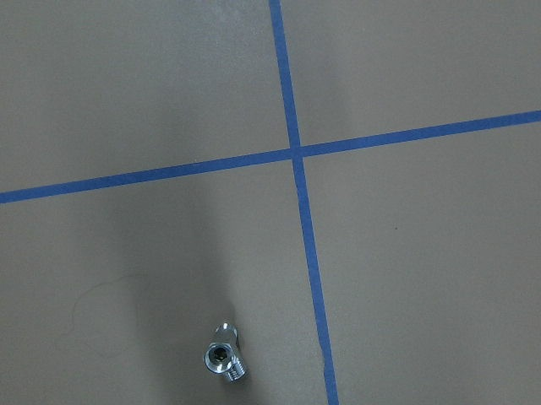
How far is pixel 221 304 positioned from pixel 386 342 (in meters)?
0.16

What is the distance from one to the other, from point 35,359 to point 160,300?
0.424ft

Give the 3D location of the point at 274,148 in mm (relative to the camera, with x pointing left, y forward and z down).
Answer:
(-3, 359, -48)

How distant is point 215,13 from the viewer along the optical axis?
35.4 cm

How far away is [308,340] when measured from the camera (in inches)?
14.42

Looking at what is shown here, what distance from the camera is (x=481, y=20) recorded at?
35.8 centimetres

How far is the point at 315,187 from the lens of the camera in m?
0.36

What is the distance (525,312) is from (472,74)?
23.0 centimetres

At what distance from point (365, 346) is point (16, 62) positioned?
1.360 feet

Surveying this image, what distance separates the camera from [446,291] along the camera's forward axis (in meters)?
0.37

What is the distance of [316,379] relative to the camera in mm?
368

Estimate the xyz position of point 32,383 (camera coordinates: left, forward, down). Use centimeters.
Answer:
(22.3, 36.3, 17.1)

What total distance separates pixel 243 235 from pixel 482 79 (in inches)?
10.43

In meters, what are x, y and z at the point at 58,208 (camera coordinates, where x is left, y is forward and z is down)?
(0.195, 0.358, 0.007)

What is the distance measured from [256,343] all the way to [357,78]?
10.41 inches

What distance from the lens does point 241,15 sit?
0.35m

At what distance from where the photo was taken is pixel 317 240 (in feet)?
1.19

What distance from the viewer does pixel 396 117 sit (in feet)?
1.18
